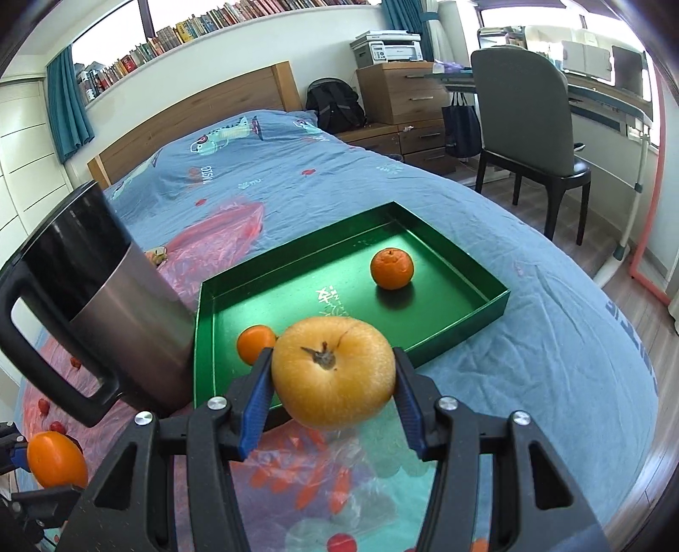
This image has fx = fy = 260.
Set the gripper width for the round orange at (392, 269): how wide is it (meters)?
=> Approximately 0.045 meters
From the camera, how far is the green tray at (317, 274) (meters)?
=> Approximately 0.330 meters
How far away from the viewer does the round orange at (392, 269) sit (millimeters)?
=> Approximately 256 millimeters
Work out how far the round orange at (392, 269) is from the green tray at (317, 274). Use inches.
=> Approximately 4.3 inches
